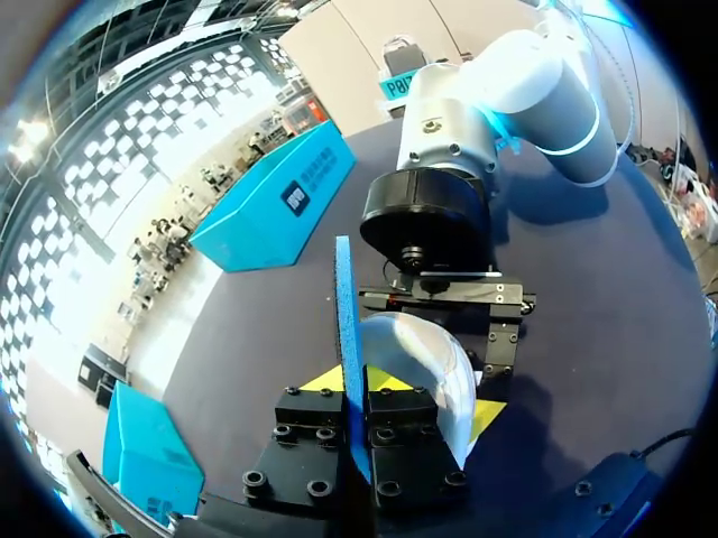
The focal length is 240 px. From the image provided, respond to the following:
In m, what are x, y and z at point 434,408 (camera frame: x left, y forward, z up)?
(-0.028, 0.072, -0.048)

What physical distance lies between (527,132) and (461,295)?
0.558 ft

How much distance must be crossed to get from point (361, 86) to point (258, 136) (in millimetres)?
6068

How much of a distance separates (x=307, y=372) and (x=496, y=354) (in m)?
0.21

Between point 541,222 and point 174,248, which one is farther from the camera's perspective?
point 174,248

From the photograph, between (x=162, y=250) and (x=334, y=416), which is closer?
(x=334, y=416)

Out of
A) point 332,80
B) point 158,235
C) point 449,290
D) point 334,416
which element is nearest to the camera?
point 334,416

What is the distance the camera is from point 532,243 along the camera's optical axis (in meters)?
0.21

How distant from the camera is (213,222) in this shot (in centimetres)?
54.2

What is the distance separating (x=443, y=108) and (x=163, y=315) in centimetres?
569.7

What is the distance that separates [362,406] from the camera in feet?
0.29

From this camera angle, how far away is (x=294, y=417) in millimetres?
72

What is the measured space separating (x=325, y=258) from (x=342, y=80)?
2298mm

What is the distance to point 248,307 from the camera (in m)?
0.41

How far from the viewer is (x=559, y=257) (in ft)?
0.59

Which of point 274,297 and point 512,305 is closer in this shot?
point 512,305

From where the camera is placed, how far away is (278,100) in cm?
328.0

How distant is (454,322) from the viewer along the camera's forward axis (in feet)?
0.69

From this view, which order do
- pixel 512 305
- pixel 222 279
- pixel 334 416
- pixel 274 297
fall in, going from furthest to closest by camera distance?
1. pixel 222 279
2. pixel 274 297
3. pixel 512 305
4. pixel 334 416

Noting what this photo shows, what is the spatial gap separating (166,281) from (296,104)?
519.2 cm

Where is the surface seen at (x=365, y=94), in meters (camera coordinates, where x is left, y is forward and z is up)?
(-0.073, 1.799, 1.720)

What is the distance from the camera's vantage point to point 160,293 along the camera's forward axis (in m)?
4.53

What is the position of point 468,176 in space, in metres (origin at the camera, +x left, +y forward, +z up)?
(-0.085, 0.156, 0.075)
